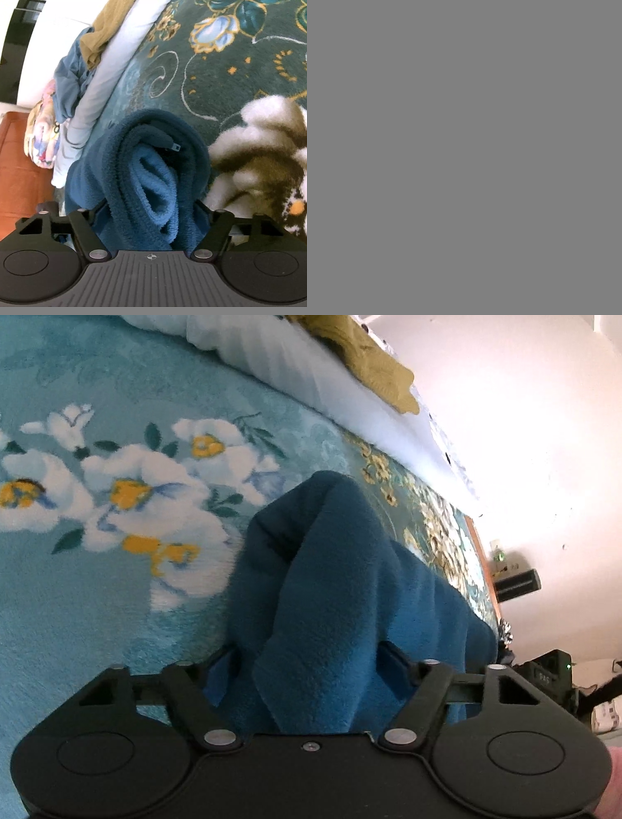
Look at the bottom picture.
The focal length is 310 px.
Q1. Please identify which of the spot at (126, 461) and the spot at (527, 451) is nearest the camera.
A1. Looks like the spot at (126, 461).

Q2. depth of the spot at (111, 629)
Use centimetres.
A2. The camera is 11.8 cm from the spot at (111, 629).

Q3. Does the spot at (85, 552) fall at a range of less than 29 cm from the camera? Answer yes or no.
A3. yes

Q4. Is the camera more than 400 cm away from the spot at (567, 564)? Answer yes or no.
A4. no

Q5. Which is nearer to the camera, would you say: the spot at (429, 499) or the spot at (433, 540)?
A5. The spot at (433, 540), I think.

